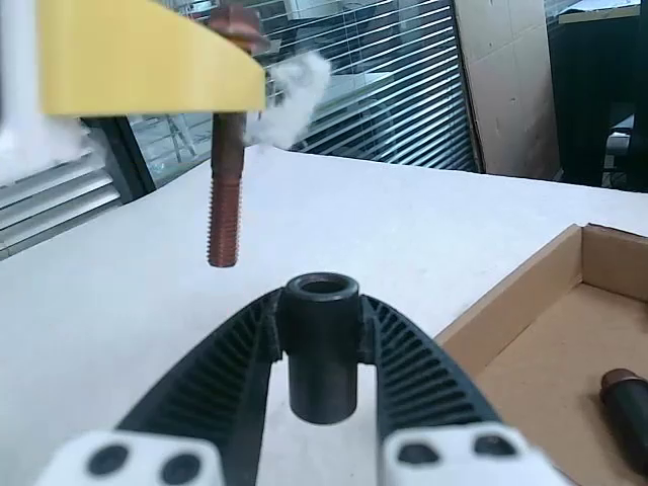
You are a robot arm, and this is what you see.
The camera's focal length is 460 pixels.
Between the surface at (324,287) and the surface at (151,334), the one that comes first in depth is the surface at (324,287).
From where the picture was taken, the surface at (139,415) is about 8.4 centimeters away.
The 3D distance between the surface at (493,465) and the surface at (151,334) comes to 31.0 centimeters.
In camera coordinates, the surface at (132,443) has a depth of 7.3 centimeters.
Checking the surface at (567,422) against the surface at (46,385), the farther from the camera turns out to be the surface at (46,385).
